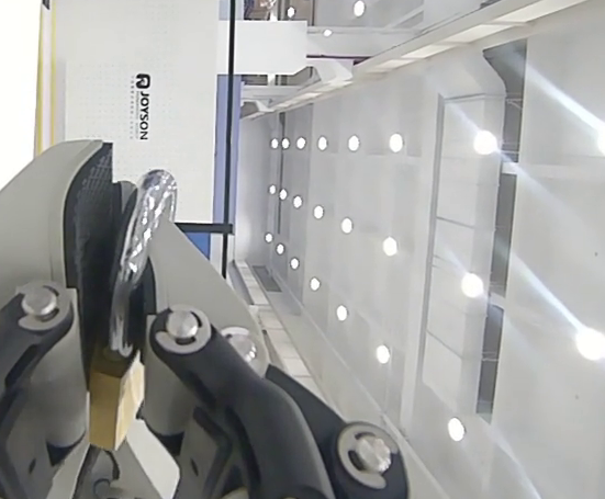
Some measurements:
[INFO] the spot at (x=261, y=86)/the spot at (x=448, y=418) closer to camera: The spot at (x=448, y=418)
[INFO] camera depth of the spot at (x=356, y=54): 7.0 m
[INFO] the spot at (x=491, y=92) depth: 5.9 m
[INFO] camera range to the spot at (x=472, y=495): 6.4 m
[INFO] the spot at (x=261, y=86) / the spot at (x=198, y=10) distance: 5.3 m
